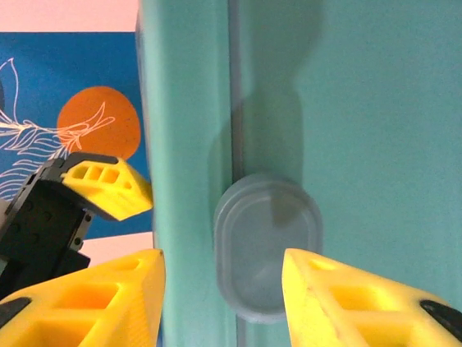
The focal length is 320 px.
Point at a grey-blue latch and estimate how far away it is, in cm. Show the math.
Location: (267, 240)
Opposite edges: (267, 176), (267, 323)
Apparent size = 323 − 176 = 147 px
True size ≈ 4.9 cm
Depth = focal length × true size ÷ apparent size = 320 × 4.9 ÷ 147 = 10.7 cm
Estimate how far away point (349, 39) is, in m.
0.115
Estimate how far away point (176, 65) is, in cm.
10.2
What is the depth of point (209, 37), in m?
0.103
